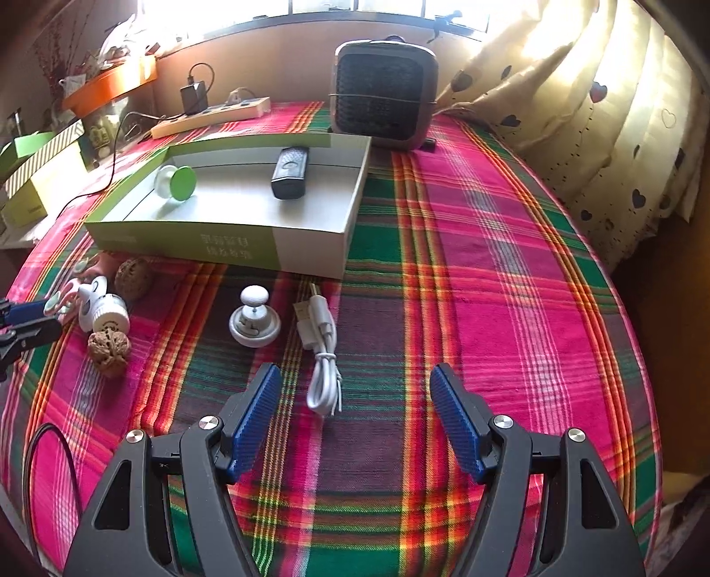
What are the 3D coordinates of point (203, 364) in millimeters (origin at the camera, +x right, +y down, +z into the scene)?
(-79, 35, 125)

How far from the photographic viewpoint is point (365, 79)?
220 millimetres

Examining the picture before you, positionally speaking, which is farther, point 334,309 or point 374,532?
point 334,309

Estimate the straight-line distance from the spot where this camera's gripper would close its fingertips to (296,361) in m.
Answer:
0.03

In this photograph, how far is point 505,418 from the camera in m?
0.07

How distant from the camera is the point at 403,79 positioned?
0.21m

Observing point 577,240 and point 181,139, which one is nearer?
point 577,240

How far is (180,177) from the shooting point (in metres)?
0.20

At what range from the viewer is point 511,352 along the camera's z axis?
0.14m

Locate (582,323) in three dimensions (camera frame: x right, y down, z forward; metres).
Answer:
(0.169, 0.019, 0.148)

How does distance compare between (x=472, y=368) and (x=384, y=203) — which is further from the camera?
(x=384, y=203)

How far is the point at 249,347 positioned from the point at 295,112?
1.448 feet

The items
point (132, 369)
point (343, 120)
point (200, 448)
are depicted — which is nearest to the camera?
point (200, 448)

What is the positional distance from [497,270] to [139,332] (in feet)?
0.80

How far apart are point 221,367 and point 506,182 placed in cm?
33.6

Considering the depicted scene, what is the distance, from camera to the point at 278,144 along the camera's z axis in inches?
9.14

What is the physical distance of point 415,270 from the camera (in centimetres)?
16.9

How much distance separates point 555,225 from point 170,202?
15.41 inches

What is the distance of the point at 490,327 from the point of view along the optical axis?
0.14m

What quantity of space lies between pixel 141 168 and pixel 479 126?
56.8 cm

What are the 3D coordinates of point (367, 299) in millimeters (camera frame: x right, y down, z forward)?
(8, 1, 154)

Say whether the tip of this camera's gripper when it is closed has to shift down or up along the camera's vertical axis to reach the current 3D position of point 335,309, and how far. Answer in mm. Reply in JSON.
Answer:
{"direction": "up", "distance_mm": 30}

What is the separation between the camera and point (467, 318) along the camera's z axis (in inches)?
5.85

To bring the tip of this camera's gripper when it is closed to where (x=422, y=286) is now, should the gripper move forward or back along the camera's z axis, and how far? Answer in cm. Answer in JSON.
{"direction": "forward", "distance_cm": 3.2}

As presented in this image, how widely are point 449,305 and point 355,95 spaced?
24.2 centimetres

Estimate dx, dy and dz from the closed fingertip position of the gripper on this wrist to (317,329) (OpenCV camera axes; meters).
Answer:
(-0.019, -0.021, 0.002)

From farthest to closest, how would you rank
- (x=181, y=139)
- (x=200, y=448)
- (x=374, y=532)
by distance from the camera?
(x=181, y=139), (x=374, y=532), (x=200, y=448)
